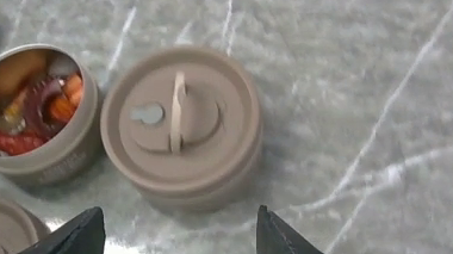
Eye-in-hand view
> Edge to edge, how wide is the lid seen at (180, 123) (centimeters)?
Around 11.3cm.
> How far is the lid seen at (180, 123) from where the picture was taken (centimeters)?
Around 33.1cm.
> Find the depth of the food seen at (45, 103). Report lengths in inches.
Around 15.5in.
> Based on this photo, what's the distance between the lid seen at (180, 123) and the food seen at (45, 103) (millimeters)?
Around 132mm.
